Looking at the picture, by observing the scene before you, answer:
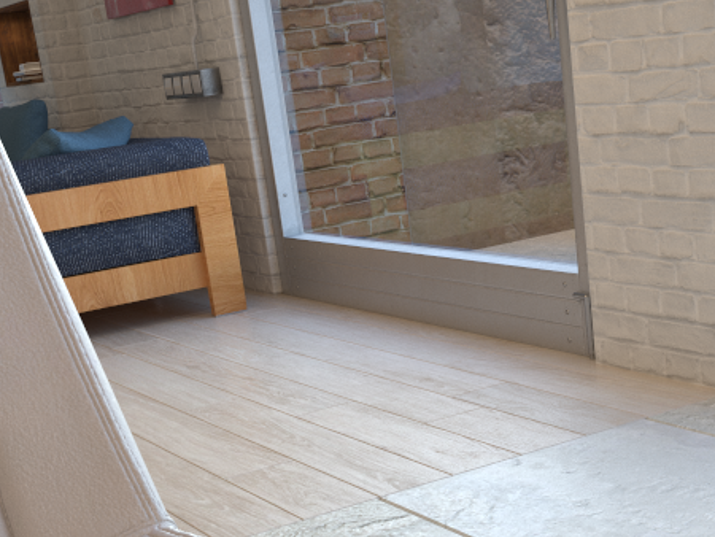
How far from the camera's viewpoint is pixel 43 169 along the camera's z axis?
487cm

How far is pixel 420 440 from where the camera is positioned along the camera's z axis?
317cm

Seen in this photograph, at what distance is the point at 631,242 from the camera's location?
3478 mm

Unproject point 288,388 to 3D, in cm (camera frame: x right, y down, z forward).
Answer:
(-19, 33, 387)

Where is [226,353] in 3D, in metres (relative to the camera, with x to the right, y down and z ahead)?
(-0.42, 0.27, 4.47)

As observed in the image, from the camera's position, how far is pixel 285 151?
536cm

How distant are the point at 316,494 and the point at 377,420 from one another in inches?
22.2

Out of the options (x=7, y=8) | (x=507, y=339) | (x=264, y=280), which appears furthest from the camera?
(x=7, y=8)

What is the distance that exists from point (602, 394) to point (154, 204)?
2.18 m

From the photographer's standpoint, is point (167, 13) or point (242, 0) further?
point (167, 13)

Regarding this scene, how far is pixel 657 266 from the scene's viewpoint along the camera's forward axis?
3.40 m

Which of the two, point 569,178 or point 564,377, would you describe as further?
point 569,178

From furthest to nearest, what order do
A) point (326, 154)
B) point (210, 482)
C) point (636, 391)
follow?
point (326, 154) → point (636, 391) → point (210, 482)

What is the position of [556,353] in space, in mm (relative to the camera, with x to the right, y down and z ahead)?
(556, 236, 3865)

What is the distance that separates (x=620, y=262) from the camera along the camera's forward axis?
353cm

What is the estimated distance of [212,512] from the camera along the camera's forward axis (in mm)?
2842

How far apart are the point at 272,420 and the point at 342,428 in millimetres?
245

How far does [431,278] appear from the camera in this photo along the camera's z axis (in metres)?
4.45

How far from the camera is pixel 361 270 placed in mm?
4863

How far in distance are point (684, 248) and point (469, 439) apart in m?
0.70

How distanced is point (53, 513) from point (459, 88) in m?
3.22

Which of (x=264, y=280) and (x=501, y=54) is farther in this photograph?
(x=264, y=280)

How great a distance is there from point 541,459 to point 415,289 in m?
1.70
